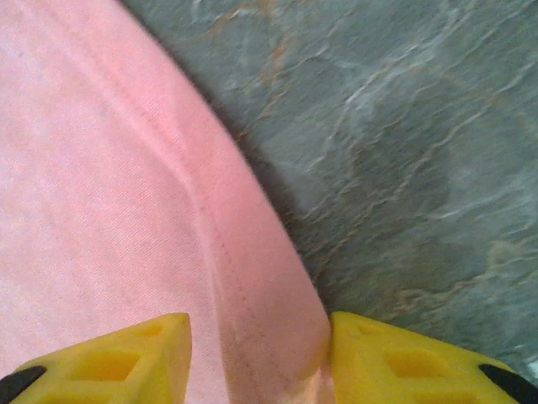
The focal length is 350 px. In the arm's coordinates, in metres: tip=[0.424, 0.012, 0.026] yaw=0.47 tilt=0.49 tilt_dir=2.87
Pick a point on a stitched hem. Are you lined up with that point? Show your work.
Stitched hem: at (263, 307)
Spot straight below the gripper: (259, 328)
Offset right in the picture: about 0.002 m
Offset up in the picture: about 0.006 m
Picture right, in the arm's axes = (cos(yaw), sin(yaw)) = (cos(0.47), sin(0.47)) = (0.892, 0.453)
Picture up, in the arm's axes = (-sin(yaw), cos(yaw)) = (-0.453, 0.892)
Move = offset right * picture right + offset up * picture up = 0.002 * (0.892, 0.453) + 0.006 * (-0.453, 0.892) = (-0.001, 0.006) m
Target = tip + move = (0.424, 0.012) + (-0.001, 0.006) = (0.423, 0.018) m
Distance to move = sqrt((-0.001)^2 + 0.006^2) = 0.006 m
Lined up (within 0.02 m)? 0.006 < 0.02, so yes
